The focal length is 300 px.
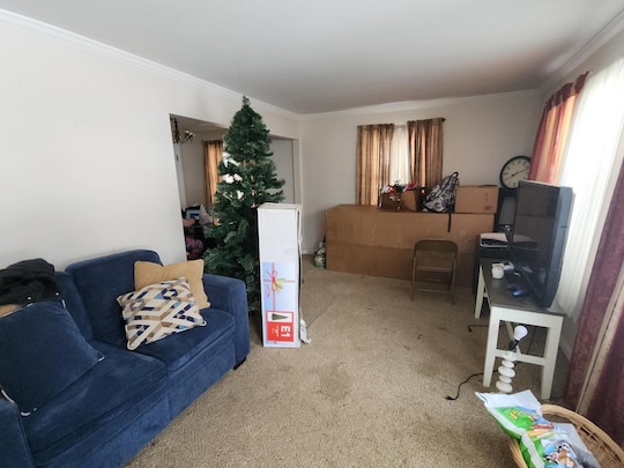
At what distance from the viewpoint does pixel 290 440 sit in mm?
1569

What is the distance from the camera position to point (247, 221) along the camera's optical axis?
8.62ft

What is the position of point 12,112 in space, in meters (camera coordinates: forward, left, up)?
(1.69, 1.66, 0.67)

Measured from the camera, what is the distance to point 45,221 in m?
1.84

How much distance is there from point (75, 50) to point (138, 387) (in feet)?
6.82

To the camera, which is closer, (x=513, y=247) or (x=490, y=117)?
(x=513, y=247)

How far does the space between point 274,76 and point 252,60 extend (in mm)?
429

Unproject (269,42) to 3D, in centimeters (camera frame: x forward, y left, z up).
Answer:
(205, 28, 127)

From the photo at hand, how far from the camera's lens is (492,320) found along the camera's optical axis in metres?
1.87

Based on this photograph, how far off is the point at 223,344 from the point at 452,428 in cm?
146

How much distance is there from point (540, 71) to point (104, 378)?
413cm

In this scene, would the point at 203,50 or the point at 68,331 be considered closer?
the point at 68,331

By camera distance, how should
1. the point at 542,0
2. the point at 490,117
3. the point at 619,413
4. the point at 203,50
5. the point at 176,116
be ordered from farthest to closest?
the point at 490,117 → the point at 176,116 → the point at 203,50 → the point at 542,0 → the point at 619,413

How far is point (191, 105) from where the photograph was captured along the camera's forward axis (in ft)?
9.05

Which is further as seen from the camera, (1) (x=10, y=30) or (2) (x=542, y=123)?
(2) (x=542, y=123)

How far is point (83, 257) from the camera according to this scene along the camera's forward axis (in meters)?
2.04

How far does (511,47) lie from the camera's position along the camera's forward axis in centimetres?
229

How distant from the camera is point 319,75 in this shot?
2.76 meters

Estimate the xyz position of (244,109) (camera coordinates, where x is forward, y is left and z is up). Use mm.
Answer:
(2543, 565, 1037)

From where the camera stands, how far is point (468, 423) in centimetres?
165

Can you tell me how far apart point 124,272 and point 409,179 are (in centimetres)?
362

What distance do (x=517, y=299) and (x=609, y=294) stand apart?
0.47m

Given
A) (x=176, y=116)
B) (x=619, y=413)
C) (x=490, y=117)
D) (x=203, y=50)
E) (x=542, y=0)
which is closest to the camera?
(x=619, y=413)
